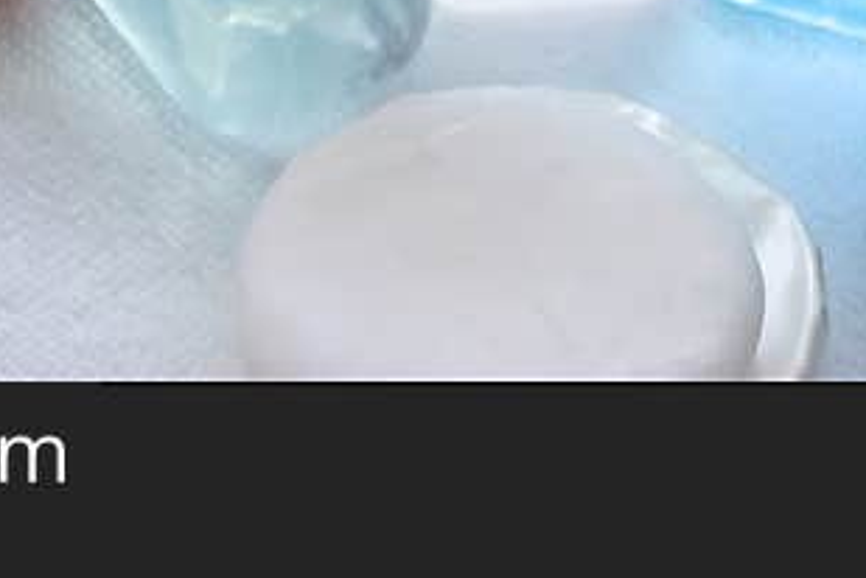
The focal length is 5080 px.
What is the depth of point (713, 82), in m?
0.432
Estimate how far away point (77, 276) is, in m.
0.411
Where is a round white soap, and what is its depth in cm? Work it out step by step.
Pixel: (503, 245)
Endpoints: (245, 251), (805, 245)
Apparent size = sqrt((805 - 245)**2 + (251 - 245)**2) = 560 px
Actual size ~ 4.4 cm
Depth = focal length * actual size / apparent size = 5080 * 4.4 / 560 = 39.9 cm
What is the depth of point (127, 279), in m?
0.412
